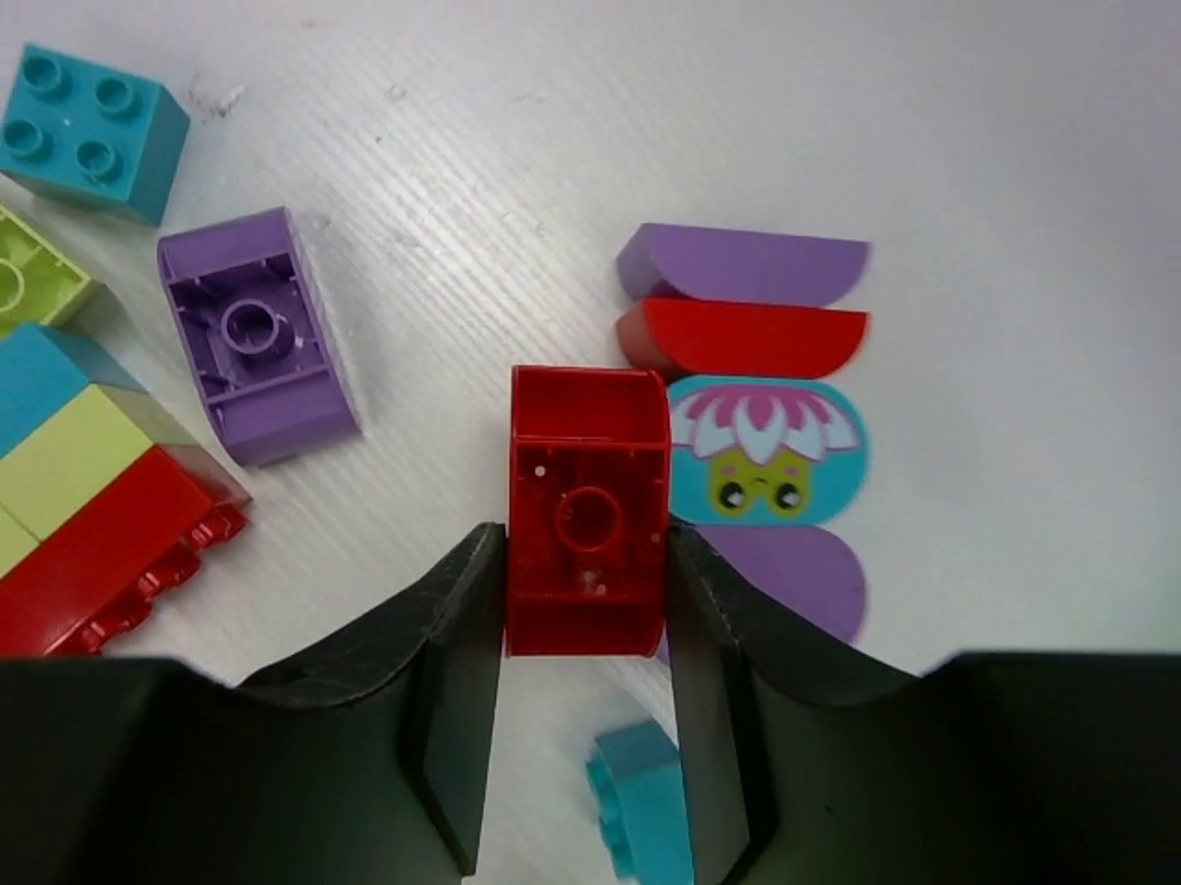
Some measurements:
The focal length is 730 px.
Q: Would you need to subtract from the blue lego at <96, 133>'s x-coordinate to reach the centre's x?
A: no
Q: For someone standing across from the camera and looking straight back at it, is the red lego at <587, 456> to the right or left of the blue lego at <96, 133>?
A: left
